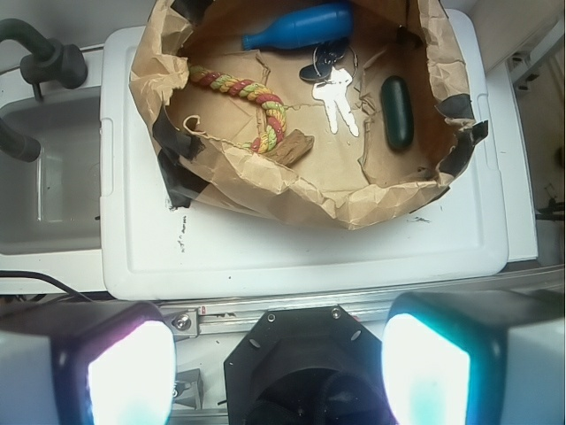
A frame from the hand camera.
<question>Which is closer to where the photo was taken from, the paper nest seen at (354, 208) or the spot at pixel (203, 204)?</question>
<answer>paper nest seen at (354, 208)</answer>
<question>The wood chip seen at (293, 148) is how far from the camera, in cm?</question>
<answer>28.4</answer>
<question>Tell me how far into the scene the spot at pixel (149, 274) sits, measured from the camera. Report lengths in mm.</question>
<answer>287</answer>
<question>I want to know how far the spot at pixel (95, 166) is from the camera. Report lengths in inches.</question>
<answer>11.9</answer>
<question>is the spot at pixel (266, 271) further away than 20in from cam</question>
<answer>no</answer>
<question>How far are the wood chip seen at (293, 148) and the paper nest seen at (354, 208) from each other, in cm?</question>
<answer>12.1</answer>
